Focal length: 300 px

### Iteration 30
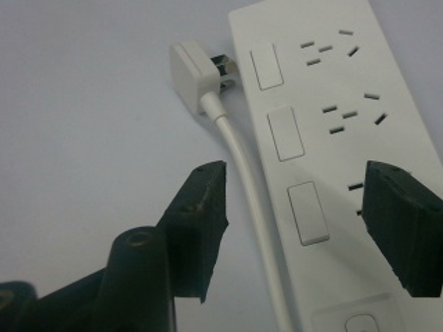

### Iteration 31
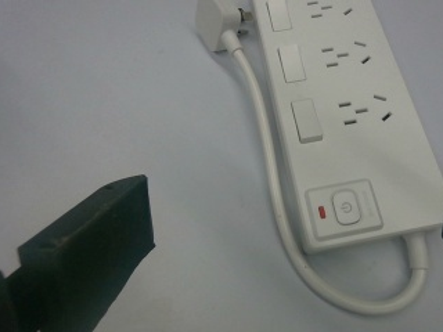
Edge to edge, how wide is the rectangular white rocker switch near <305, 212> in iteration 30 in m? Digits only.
0.014

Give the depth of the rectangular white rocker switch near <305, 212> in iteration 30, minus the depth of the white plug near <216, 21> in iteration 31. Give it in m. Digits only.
-0.066

